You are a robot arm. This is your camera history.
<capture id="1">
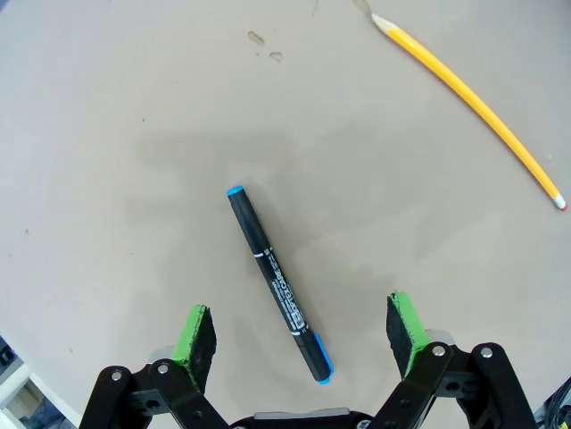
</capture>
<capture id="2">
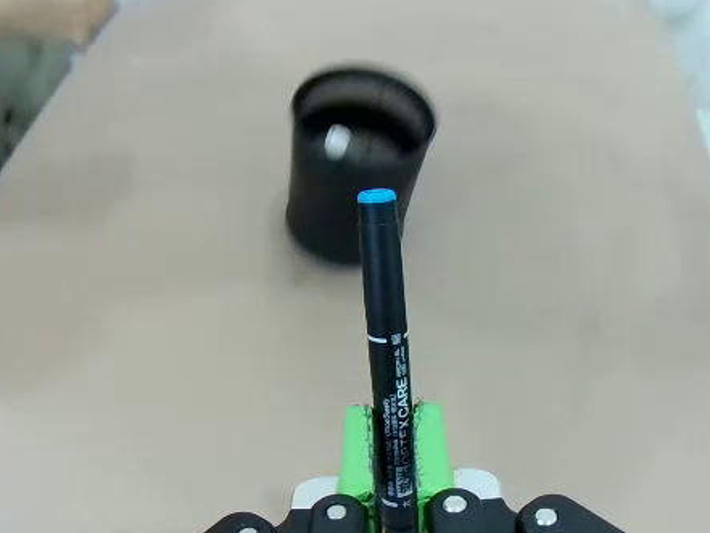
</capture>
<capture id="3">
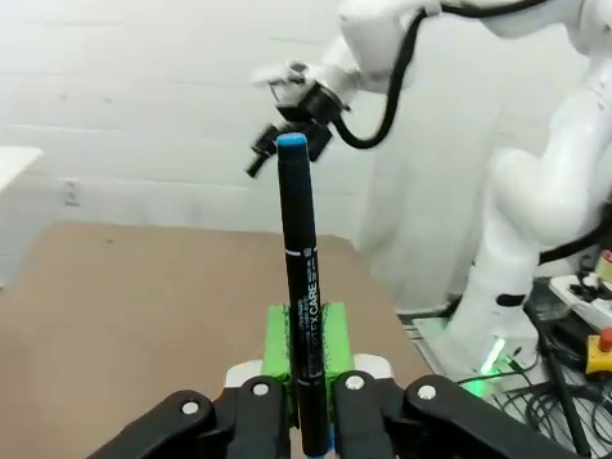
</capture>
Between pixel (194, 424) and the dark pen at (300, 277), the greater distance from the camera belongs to the dark pen at (300, 277).
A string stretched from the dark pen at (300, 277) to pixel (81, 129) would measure 170.6 centimetres.
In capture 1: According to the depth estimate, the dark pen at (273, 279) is 16.7 centimetres from the camera.
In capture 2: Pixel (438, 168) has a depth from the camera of 43.1 centimetres.
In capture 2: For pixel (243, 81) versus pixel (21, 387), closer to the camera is pixel (21, 387).
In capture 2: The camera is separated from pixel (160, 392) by 31.5 centimetres.
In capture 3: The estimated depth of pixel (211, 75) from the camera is 157.5 centimetres.
